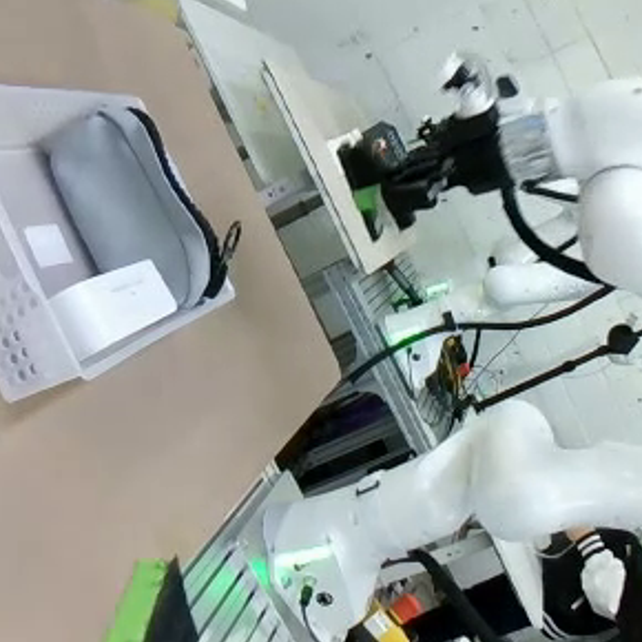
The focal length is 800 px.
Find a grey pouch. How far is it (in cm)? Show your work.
Location: (131, 209)
Edge pixels: (88, 250), (179, 175)
Size in the image = √((179 - 88)² + (250 - 175)²) = 118 px
Actual size ≈ 10.2 cm
Distance = focal length × actual size / size in the image = 800 × 10.2 / 118 = 69.2 cm
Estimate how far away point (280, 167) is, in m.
2.100
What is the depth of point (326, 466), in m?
2.248
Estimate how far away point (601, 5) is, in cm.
306.4
